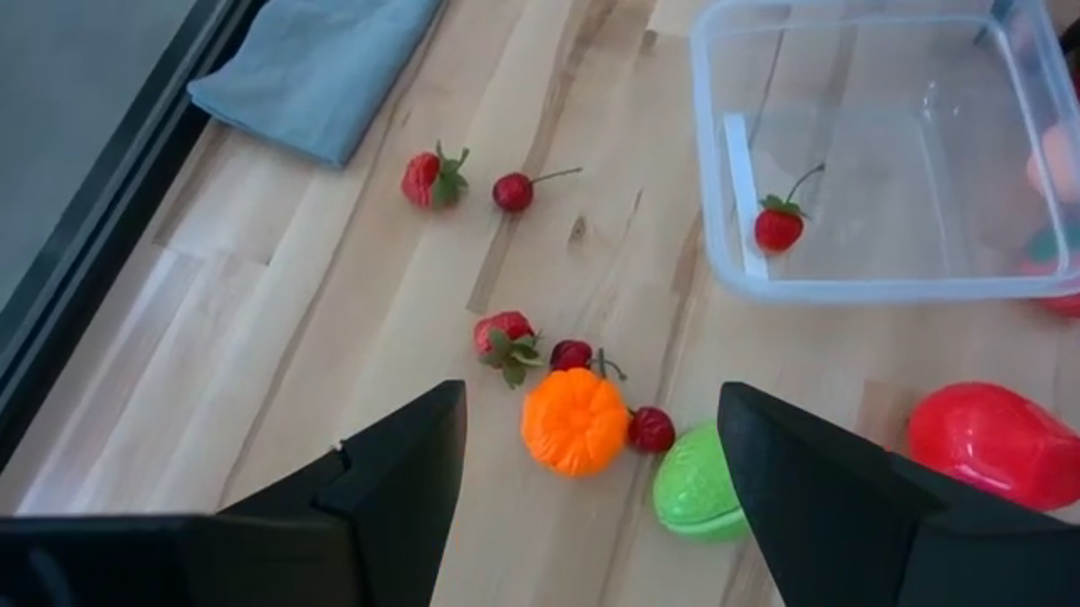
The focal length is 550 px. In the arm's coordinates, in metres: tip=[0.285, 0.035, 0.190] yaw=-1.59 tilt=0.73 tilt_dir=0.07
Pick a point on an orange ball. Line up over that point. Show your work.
Orange ball: at (572, 418)
Where the gripper would land: (594, 474)
Offset right in the image ≈ -0.009 m
Offset up in the image ≈ 0.024 m
Image right, in the arm's axes = (cos(yaw), sin(yaw)) = (cos(-1.59), sin(-1.59)) = (-0.019, -1.000)
Image up, in the arm's axes = (-sin(yaw), cos(yaw)) = (1.000, -0.019)
Move = offset right × image right + offset up × image up = -0.009 × (-0.019, -1.000) + 0.024 × (1.000, -0.019) = (0.024, 0.009) m
New position = tip + move = (0.285, 0.035) + (0.024, 0.009) = (0.309, 0.044) m
Distance to move = √(0.024² + 0.009²) = 0.026 m
Lined up before moving (within 0.02 m)? 0.026 ≥ 0.02, so no
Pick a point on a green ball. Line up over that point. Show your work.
Green ball: at (701, 491)
Where the gripper would land: (594, 474)
Offset right in the image ≈ 0.047 m
Offset up in the image ≈ -0.009 m
Image right, in the arm's axes = (cos(yaw), sin(yaw)) = (cos(-1.59), sin(-1.59)) = (-0.019, -1.000)
Image up, in the arm's axes = (-sin(yaw), cos(yaw)) = (1.000, -0.019)
Move = offset right × image right + offset up × image up = 0.047 × (-0.019, -1.000) + (-0.009) × (1.000, -0.019) = (-0.010, -0.047) m
New position = tip + move = (0.285, 0.035) + (-0.010, -0.047) = (0.275, -0.012) m
Distance to move = √((-0.010)² + (-0.047)²) = 0.048 m
Lined up before moving (within 0.02 m)? 0.048 ≥ 0.02, so no
